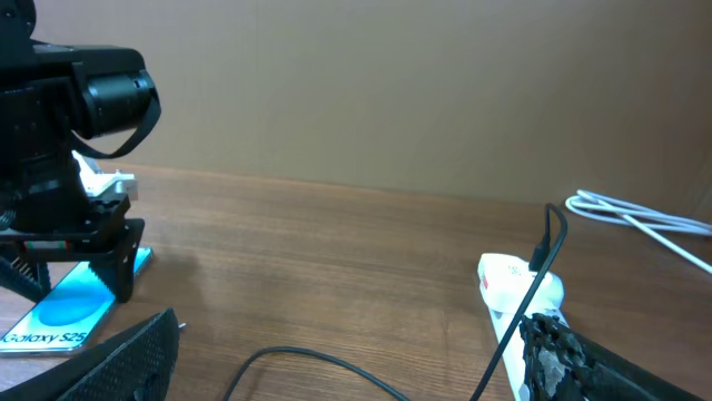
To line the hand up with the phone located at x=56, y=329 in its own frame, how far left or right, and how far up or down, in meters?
left by 0.254 m / down by 0.156 m

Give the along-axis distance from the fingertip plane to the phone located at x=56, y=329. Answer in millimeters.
about 158 mm

